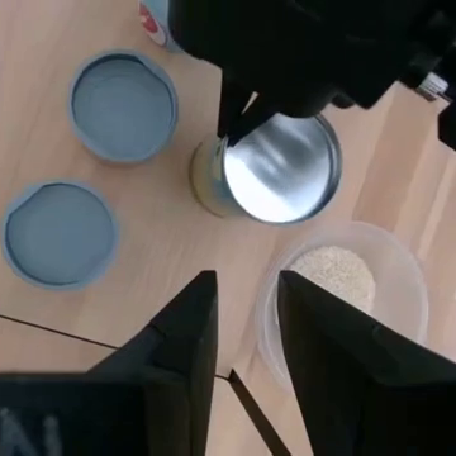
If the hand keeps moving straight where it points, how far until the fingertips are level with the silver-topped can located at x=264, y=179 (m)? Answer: 0.122
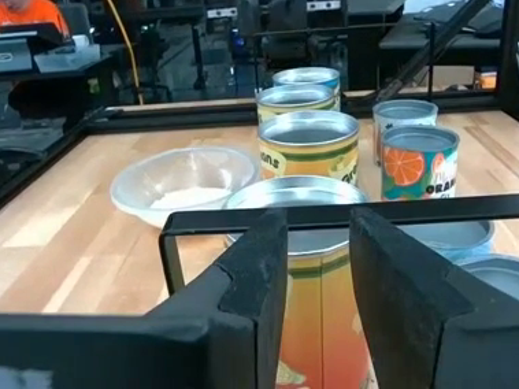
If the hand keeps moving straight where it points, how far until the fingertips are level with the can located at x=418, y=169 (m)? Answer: 0.230
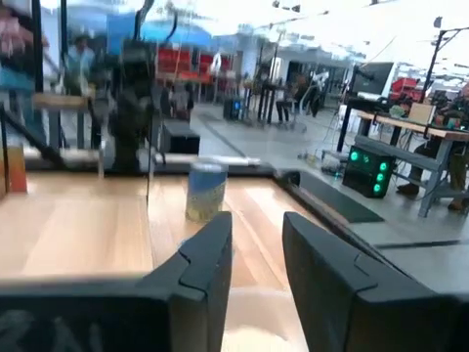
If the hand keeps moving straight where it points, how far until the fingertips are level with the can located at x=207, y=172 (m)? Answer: 0.404
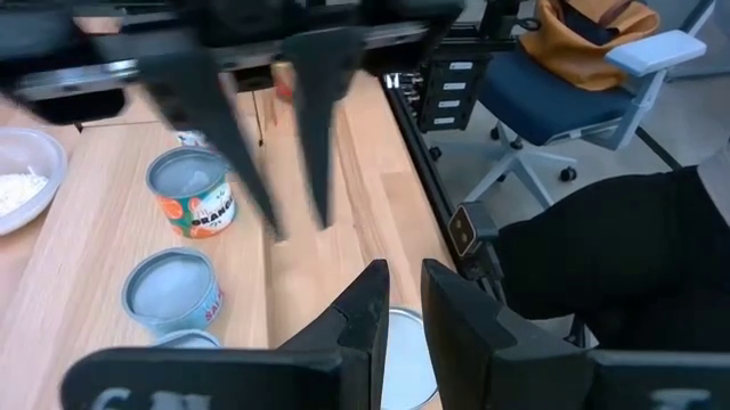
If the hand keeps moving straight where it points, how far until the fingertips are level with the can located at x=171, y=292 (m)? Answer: 0.143
